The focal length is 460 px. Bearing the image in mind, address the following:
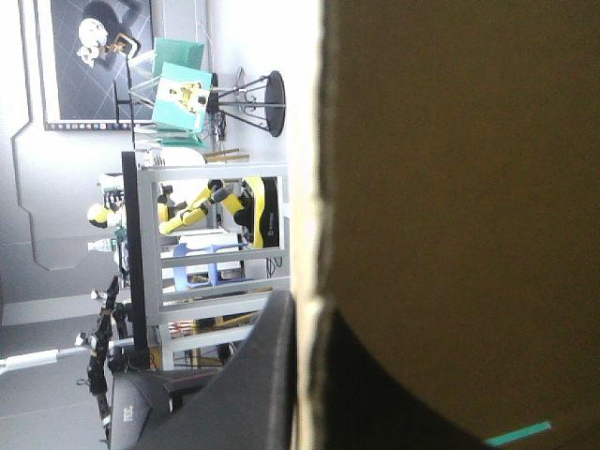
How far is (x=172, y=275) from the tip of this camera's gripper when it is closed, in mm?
3987

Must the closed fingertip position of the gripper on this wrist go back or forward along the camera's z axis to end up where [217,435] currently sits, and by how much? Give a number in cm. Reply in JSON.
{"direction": "back", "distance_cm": 5.9}

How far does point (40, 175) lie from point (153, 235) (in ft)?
13.863

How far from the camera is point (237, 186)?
3582 millimetres

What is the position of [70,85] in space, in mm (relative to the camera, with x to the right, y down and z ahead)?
(-2601, -1344, 5408)

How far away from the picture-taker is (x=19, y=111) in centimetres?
519.7

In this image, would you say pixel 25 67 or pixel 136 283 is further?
pixel 25 67

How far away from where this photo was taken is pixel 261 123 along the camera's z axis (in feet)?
12.632

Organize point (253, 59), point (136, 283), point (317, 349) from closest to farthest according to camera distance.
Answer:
point (317, 349), point (136, 283), point (253, 59)

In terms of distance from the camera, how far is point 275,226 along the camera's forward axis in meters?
3.431

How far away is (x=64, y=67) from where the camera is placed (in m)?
5.361

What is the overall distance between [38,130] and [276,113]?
3257mm

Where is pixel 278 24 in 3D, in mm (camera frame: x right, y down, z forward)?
(-123, -1270, 3335)

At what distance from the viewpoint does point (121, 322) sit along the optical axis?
7.250 feet

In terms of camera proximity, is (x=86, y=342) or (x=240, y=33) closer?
(x=86, y=342)

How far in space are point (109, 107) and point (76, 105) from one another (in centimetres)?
35.2

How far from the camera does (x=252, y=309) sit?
77.59 inches

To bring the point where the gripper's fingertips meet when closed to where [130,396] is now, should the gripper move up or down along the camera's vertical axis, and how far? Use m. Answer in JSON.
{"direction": "down", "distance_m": 0.625}

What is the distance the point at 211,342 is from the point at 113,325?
0.573 m

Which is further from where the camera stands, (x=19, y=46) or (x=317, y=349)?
(x=19, y=46)

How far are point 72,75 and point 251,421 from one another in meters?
6.108

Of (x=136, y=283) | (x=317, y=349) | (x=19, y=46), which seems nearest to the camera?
(x=317, y=349)

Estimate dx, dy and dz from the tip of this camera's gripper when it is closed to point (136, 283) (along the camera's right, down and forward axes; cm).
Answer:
(-59.8, 27.4, 162.1)

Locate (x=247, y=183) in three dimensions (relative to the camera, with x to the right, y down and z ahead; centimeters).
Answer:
(-37.6, -14.3, 355.5)

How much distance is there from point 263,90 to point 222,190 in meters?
0.888

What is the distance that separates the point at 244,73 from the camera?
13.904 feet

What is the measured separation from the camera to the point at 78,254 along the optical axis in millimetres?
5435
